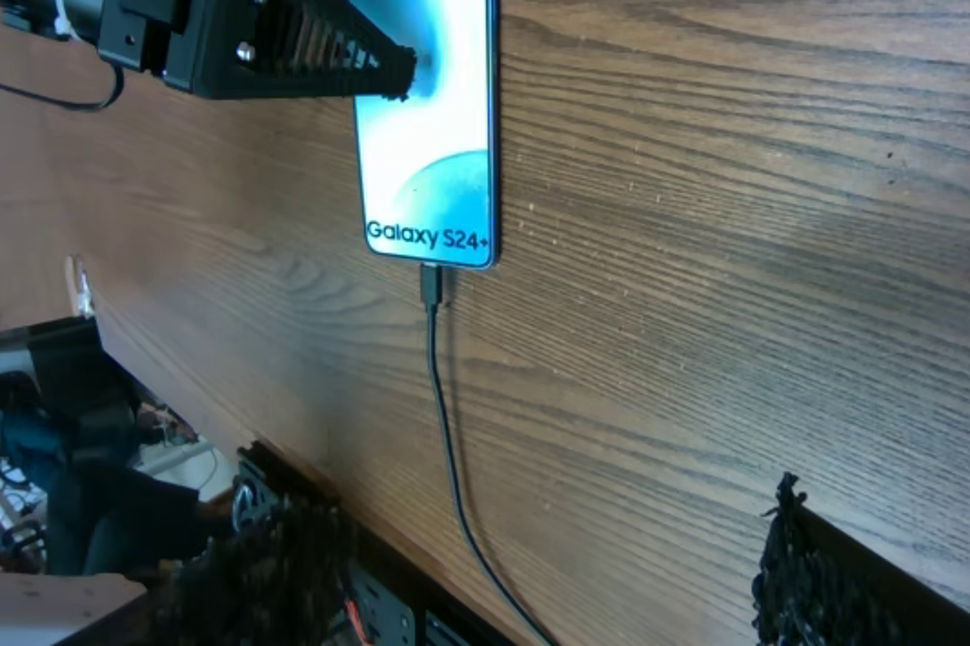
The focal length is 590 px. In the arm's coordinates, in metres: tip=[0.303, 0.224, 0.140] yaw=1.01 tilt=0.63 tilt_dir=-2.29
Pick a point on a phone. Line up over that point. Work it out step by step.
Phone: pixel (428, 153)
Where the gripper would land: (802, 301)
Gap right in the image ≈ -0.180 m
Gap up in the image ≈ 0.044 m
Image right, in the arm's axes = (cos(yaw), sin(yaw)) = (cos(1.01), sin(1.01)) = (0.532, 0.847)
Image up, in the arm's axes = (-sin(yaw), cos(yaw)) = (-0.847, 0.532)
Move = gap right · image right + gap up · image up = -0.180 · (0.532, 0.847) + 0.044 · (-0.847, 0.532) = (-0.133, -0.129) m
Goal = tip + move = (0.303, 0.224) + (-0.133, -0.129) = (0.170, 0.095) m
Length of the move = √((-0.133)² + (-0.129)²) = 0.185 m
Lined up before moving (within 0.02 m)? 0.185 ≥ 0.02, so no
